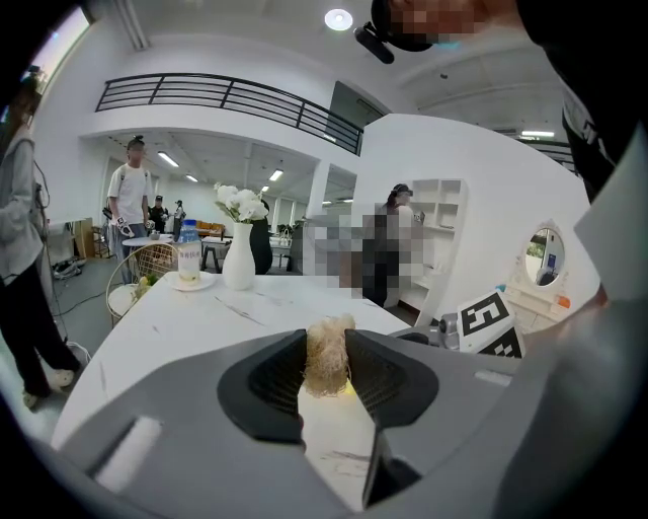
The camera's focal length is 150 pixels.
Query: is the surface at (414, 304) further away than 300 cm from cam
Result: No
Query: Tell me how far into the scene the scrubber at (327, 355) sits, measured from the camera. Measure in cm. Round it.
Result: Roughly 10 cm.
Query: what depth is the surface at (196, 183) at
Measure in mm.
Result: 4575 mm, roughly.
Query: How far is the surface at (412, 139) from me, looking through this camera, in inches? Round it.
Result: I'd estimate 79 in.
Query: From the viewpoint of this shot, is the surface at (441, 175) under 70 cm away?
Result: No
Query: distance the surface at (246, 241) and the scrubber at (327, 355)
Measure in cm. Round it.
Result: Estimated: 42 cm.
